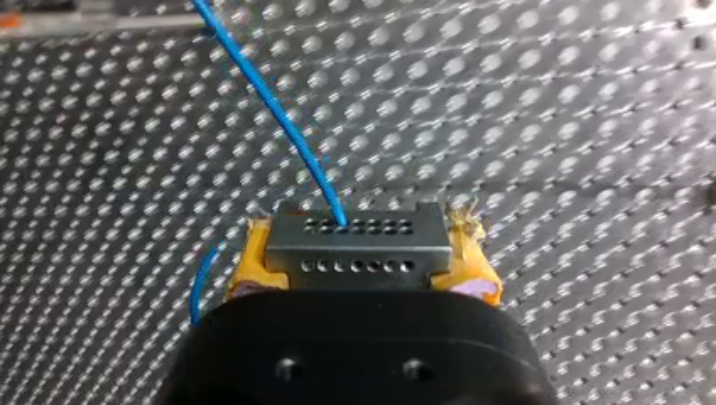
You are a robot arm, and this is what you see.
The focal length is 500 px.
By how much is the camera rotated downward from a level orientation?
65°
